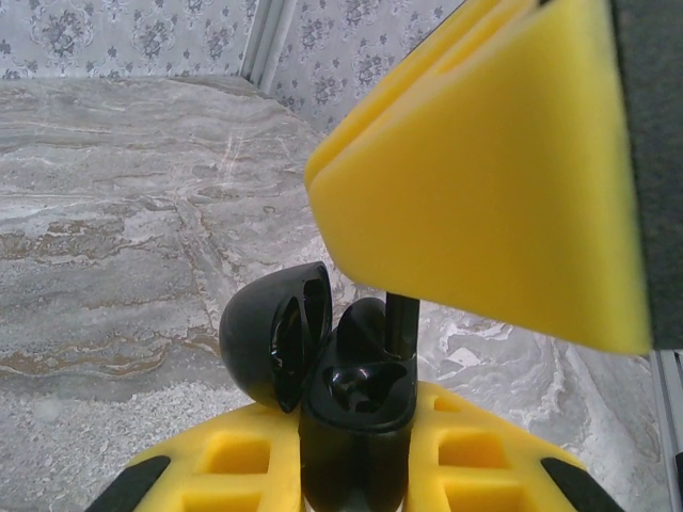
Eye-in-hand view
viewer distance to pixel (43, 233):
29 cm.
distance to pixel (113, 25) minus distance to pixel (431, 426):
42 cm.
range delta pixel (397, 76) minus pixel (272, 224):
-34 cm.
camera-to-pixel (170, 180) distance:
39 cm.
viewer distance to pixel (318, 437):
7 cm.
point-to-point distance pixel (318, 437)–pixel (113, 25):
59 cm.
